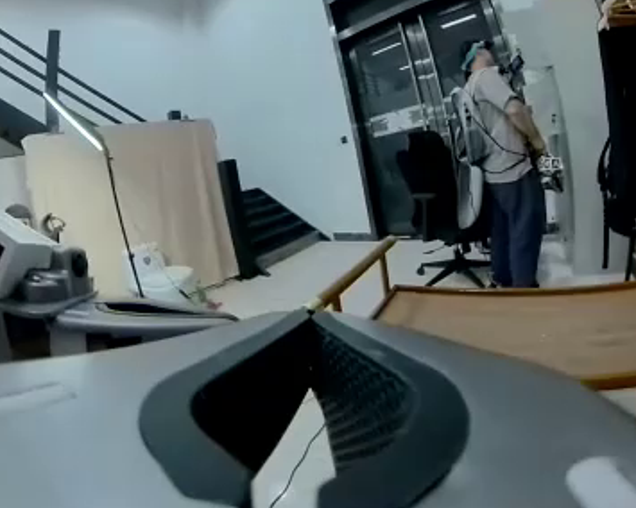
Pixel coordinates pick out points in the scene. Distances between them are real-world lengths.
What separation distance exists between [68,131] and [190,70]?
273.1 centimetres

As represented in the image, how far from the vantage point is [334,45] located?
2600 millimetres

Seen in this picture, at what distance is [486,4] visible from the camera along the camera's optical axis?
171.0 centimetres

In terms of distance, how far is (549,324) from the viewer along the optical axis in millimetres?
436

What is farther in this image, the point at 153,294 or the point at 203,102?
the point at 203,102

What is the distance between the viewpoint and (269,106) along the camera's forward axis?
3391mm

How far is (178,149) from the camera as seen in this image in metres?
2.431

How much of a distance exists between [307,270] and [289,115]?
82.08 inches

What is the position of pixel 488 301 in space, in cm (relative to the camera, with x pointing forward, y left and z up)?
(57.8, -38.3, -12.4)

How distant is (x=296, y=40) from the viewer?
9.167 feet

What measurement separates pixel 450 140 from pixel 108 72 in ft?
15.365

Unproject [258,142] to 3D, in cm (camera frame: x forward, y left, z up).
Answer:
(370.9, 89.0, 162.2)

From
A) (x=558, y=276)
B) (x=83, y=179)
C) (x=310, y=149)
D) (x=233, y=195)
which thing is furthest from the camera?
(x=310, y=149)

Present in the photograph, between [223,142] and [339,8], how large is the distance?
274.1 centimetres

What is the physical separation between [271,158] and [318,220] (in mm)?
1141

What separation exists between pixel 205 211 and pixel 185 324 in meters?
2.868

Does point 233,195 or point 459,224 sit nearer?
point 459,224

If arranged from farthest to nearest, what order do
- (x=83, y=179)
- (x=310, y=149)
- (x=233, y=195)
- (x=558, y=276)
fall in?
(x=310, y=149) → (x=233, y=195) → (x=83, y=179) → (x=558, y=276)

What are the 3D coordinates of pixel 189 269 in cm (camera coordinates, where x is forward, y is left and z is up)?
(216.7, 105.5, -15.8)

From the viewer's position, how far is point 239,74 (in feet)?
11.228

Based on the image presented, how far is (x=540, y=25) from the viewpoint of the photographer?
3.251ft

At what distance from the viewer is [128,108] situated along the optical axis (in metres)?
3.024
